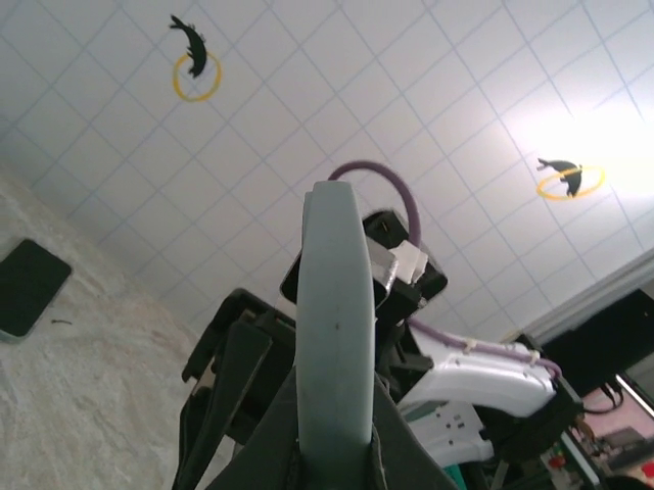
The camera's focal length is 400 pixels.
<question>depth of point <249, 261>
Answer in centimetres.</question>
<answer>~72.7 cm</answer>
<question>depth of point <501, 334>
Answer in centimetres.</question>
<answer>~80.9 cm</answer>
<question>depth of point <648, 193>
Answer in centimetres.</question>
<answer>~69.9 cm</answer>
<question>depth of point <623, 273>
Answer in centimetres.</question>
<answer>~75.0 cm</answer>
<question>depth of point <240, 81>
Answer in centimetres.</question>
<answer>~60.7 cm</answer>
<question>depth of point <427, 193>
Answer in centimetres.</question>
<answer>~68.6 cm</answer>
